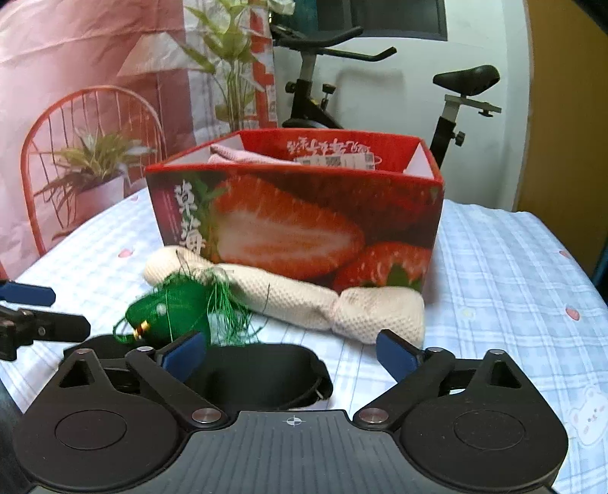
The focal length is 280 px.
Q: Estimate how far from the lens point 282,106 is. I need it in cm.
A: 110.5 centimetres
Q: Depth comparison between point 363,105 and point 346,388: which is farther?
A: point 363,105
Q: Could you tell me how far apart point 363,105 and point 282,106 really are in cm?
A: 37.3 centimetres
